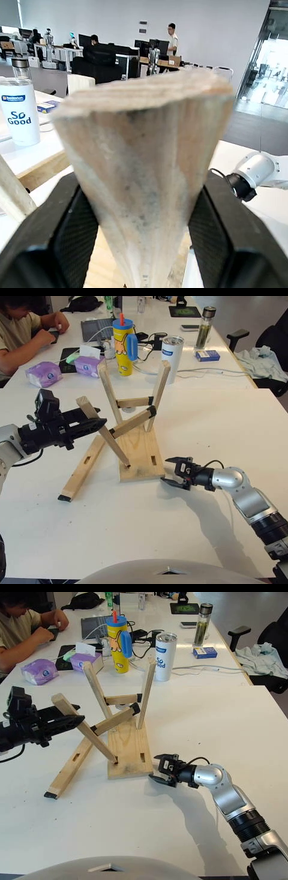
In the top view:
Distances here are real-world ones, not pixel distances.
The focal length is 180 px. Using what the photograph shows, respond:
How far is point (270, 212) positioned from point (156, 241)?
0.433 meters

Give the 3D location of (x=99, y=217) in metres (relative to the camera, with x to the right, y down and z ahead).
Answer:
(-0.019, 0.031, 0.075)

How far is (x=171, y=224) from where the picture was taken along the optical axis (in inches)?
2.87

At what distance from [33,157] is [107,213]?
0.485m

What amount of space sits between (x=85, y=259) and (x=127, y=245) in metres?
0.020

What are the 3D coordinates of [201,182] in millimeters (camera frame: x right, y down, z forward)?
(22, 15, 68)

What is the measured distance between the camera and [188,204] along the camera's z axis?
0.232ft

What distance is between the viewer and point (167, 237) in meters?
0.077

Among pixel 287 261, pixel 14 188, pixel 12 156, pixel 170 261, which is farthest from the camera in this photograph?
pixel 12 156

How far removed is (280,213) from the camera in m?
0.396

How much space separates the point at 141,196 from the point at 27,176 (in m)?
0.267

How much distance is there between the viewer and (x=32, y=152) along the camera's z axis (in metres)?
0.487

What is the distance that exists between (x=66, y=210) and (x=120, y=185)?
19 millimetres

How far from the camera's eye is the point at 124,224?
70mm

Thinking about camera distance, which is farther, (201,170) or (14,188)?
(14,188)

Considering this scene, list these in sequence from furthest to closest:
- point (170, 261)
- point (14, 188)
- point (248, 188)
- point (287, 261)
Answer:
point (248, 188)
point (14, 188)
point (170, 261)
point (287, 261)

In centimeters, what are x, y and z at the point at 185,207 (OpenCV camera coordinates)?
(1.6, 2.5, 7.1)

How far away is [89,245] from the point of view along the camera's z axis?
0.070 meters

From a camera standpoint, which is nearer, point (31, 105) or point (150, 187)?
point (150, 187)

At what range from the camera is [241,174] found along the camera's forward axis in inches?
12.92

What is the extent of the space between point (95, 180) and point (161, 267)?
0.067 meters

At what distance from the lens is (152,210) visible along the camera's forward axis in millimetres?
65

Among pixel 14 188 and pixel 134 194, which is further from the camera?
pixel 14 188
